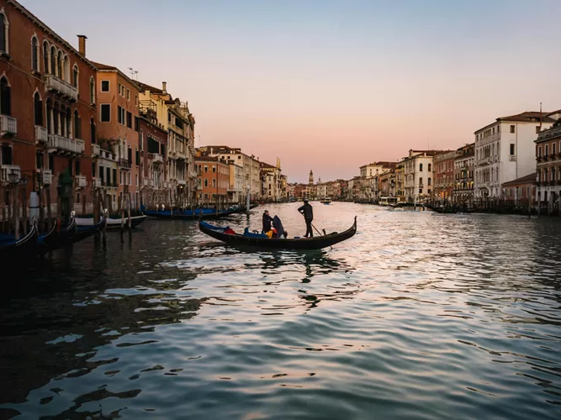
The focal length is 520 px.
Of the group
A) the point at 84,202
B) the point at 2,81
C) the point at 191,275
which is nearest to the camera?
the point at 191,275

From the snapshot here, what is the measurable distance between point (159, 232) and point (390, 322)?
17239 millimetres

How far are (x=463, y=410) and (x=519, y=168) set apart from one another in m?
50.5

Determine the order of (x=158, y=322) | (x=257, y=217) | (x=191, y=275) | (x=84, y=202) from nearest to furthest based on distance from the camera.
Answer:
(x=158, y=322) < (x=191, y=275) < (x=84, y=202) < (x=257, y=217)

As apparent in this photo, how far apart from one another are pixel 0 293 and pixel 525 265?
10.4 m

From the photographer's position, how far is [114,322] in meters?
6.69

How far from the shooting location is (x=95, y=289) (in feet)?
29.6

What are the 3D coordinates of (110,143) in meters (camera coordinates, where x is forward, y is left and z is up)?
(30.17, 9.60, 3.79)

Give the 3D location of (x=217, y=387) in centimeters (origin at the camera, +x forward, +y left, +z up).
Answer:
(434, 52, -147)

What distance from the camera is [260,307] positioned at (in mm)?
7330

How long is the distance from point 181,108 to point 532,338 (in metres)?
44.8

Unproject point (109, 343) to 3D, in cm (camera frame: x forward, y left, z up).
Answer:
(575, 184, -144)

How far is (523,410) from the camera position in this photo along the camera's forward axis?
3.79 m

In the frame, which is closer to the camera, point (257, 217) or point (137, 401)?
point (137, 401)

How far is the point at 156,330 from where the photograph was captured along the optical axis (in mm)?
6217

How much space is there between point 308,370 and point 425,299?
3652mm

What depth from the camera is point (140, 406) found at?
13.1 ft

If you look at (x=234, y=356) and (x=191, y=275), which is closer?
(x=234, y=356)

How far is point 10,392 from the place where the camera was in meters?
4.37

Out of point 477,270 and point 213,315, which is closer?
point 213,315

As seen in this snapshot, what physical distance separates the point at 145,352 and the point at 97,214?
14060 millimetres

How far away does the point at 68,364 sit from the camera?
5.05 meters

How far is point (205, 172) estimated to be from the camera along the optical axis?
213 ft
